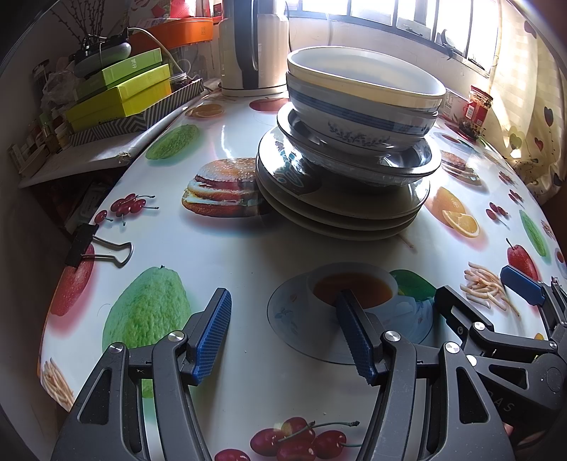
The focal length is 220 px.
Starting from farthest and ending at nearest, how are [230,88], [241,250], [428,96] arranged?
[230,88] → [241,250] → [428,96]

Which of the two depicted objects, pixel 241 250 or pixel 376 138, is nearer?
pixel 376 138

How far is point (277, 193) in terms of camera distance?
0.466 ft

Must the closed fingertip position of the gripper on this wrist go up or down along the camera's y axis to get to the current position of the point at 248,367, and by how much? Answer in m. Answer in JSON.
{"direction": "down", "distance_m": 0.035}

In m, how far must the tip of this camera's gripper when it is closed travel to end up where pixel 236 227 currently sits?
0.061

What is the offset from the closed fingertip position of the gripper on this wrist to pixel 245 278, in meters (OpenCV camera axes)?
(-0.023, -0.009, 0.004)

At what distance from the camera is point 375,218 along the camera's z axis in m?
0.126

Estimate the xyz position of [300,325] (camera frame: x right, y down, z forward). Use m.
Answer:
(0.011, 0.050, 0.117)

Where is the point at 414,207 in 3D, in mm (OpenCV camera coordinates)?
(93, -22, 132)

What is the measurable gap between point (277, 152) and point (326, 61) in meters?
0.094

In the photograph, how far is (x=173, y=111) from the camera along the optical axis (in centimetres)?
34.6

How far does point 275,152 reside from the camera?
16.1cm

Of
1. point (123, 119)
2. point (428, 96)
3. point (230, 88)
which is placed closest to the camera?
point (428, 96)

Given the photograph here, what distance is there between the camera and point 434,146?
132mm

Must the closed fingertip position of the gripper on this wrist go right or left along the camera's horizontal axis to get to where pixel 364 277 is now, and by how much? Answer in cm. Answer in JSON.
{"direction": "right", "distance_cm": 5.5}

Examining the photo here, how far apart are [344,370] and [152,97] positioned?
0.505 m

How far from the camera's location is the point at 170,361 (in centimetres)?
6.0

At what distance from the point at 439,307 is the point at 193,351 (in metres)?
0.147

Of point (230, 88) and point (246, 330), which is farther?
point (230, 88)

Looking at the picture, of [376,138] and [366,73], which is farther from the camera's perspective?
[366,73]

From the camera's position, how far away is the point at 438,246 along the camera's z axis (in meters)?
0.148

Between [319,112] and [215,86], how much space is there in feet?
1.789

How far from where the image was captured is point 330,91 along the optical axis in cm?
9.1

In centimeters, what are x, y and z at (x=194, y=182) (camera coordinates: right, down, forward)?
(-8.4, -5.4, 19.2)

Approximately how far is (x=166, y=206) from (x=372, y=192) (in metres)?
0.169

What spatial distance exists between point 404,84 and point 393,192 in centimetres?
9.9

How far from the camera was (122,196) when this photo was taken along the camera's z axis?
185mm
